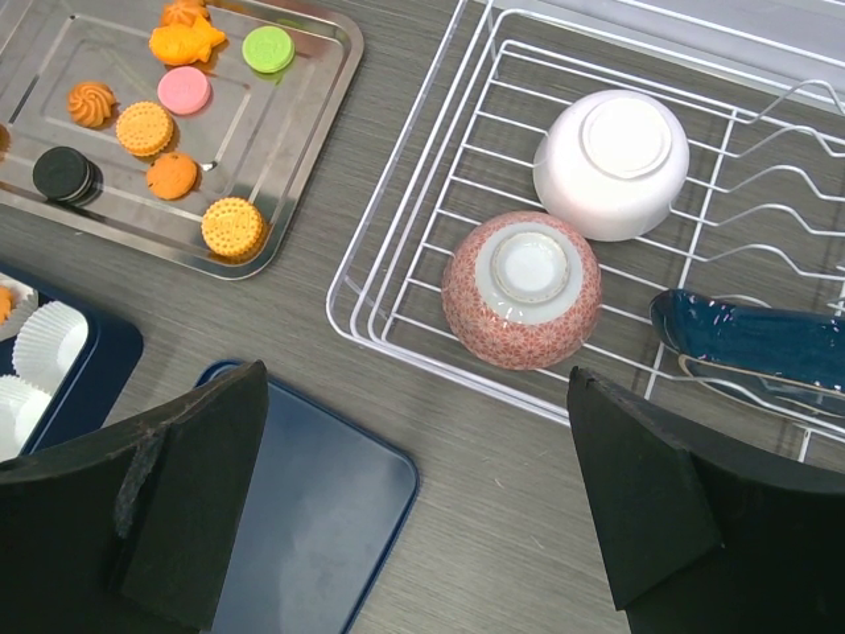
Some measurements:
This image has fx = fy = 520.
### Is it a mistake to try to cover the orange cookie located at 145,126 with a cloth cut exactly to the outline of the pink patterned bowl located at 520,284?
no

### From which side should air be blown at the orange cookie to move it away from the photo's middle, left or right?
right

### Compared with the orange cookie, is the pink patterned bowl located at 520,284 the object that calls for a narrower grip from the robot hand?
no

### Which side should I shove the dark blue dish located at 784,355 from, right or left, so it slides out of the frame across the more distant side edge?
right

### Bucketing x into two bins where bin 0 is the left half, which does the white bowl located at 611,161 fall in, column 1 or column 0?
column 1

